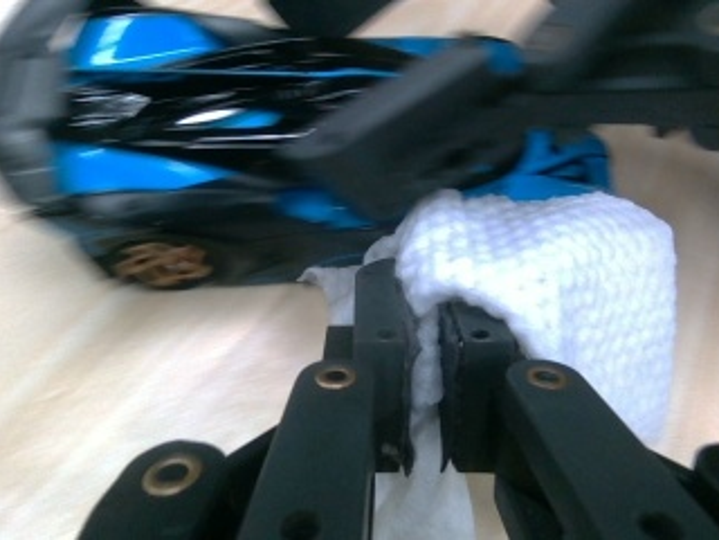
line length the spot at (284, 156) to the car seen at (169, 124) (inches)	1.0
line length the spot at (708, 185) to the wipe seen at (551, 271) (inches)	5.1
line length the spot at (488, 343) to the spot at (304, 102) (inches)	2.6
